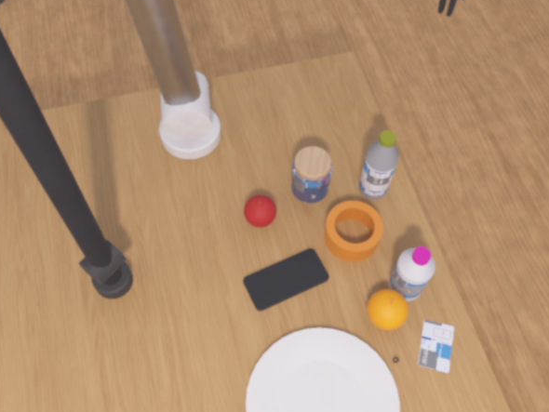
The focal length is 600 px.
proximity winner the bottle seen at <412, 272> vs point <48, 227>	The bottle seen at <412, 272>
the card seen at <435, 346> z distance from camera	1064 mm
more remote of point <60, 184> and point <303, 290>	Point <303, 290>
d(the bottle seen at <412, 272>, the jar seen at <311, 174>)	261 mm
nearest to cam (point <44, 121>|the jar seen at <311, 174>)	Point <44, 121>
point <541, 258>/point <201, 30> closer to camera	Point <541, 258>
